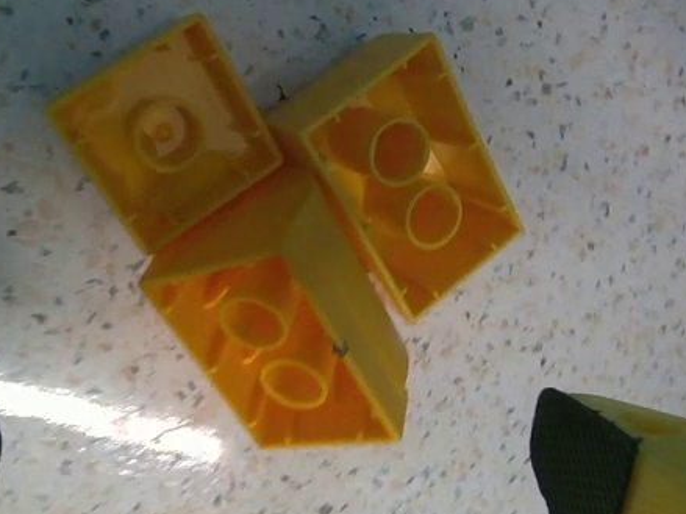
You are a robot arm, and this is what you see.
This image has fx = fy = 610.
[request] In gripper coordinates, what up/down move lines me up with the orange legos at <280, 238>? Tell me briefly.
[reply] It's 0.024 m up.
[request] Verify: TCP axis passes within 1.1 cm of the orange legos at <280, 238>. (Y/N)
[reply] N
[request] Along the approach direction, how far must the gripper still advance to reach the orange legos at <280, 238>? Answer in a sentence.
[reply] The along-axis distance from the fingertips to the orange legos at <280, 238> works out to 0.014 m.
